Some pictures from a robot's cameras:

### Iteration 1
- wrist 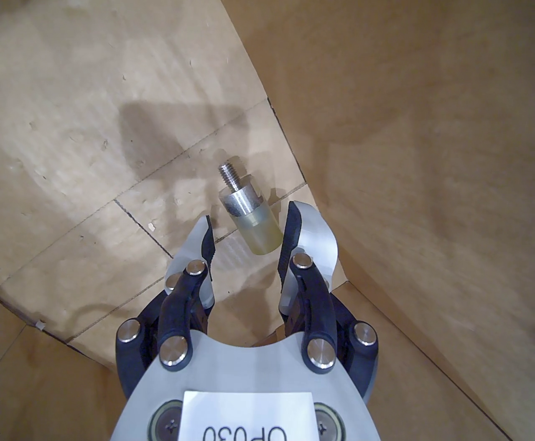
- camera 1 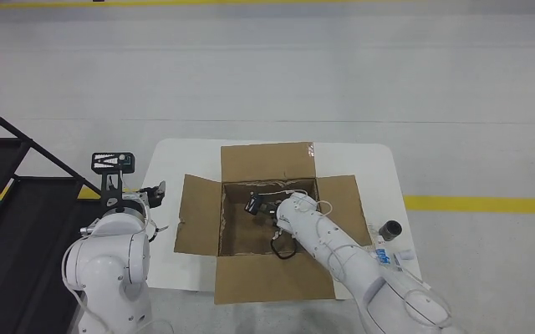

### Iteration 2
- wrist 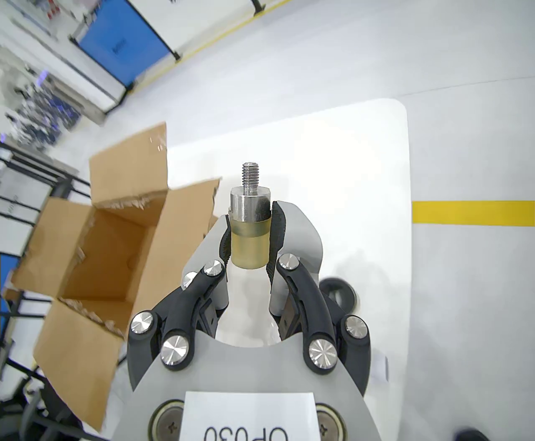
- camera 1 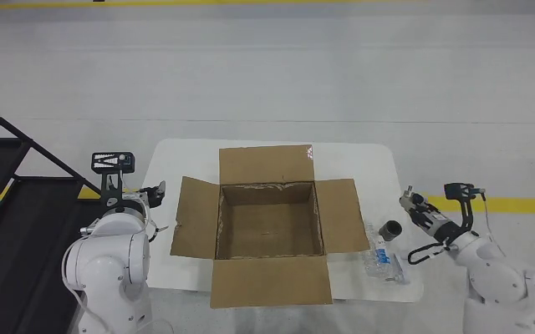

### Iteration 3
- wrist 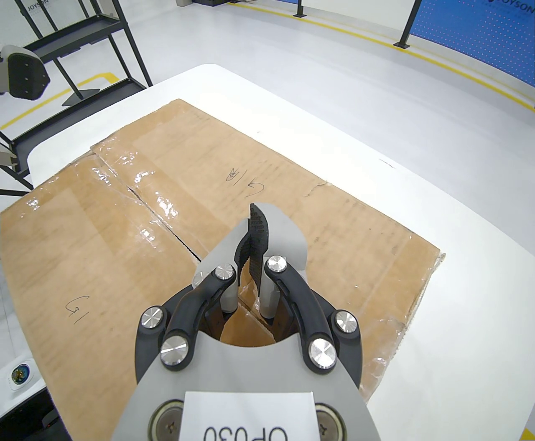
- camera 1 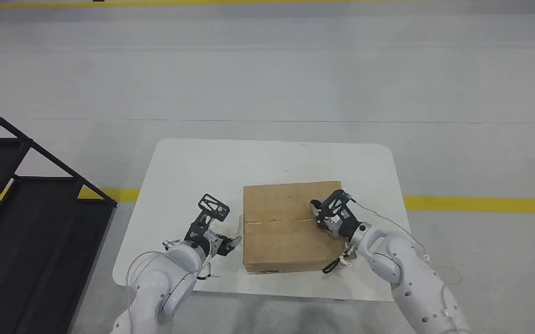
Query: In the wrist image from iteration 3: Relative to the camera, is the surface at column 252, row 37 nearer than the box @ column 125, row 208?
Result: No
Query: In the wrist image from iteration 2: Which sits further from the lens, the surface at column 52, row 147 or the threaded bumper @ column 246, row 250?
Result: surface at column 52, row 147
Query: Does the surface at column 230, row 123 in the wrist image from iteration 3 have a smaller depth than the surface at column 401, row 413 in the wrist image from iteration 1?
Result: No
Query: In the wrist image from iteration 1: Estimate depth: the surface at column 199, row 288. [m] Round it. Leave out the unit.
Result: 0.08
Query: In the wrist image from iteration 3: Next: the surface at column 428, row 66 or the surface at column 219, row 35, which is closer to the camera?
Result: surface at column 428, row 66
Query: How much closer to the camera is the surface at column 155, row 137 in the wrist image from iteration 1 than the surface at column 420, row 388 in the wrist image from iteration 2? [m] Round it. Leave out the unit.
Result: 0.46
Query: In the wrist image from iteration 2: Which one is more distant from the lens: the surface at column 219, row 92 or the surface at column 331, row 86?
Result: surface at column 219, row 92
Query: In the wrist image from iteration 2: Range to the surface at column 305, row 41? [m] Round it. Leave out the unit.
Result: 1.51
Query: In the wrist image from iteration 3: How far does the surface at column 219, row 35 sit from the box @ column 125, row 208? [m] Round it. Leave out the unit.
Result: 2.94
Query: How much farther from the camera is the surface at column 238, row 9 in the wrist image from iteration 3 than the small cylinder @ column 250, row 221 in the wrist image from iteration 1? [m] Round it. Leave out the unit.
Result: 2.49
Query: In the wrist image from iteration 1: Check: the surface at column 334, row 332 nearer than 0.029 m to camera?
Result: No
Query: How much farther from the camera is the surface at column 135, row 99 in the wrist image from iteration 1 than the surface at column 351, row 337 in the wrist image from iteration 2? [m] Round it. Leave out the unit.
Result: 0.04
